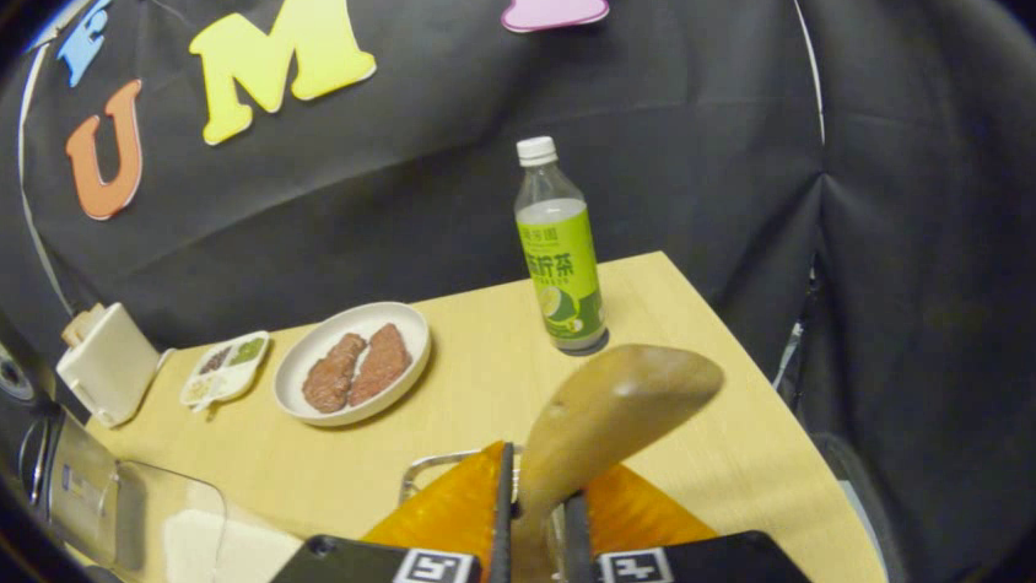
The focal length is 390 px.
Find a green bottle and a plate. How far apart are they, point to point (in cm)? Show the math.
Green bottle: at (549, 205), depth ≈ 30.9 cm
Plate: at (359, 322), depth ≈ 47.8 cm
Gap across the image ≈ 26.9 cm
Depth gap = 47.8 − 30.9 = 16.9 cm
Distance = √(gap across the image² + depth gap²) = √(26.9² + 16.9²) = 31.8 cm
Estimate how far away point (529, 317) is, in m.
0.44
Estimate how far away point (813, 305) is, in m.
0.73
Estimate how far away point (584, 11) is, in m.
0.46
